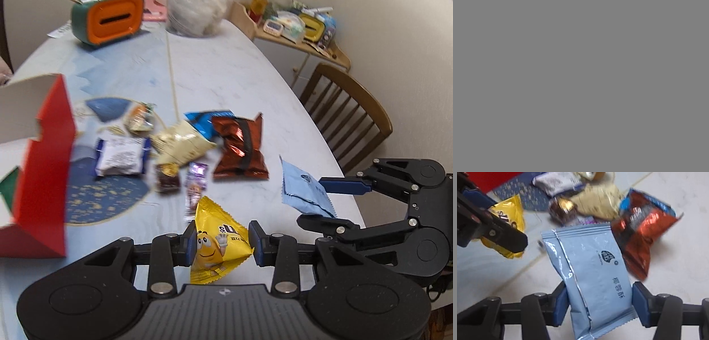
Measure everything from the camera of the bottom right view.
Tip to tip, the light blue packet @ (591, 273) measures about 3in.
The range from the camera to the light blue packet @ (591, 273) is 5in.
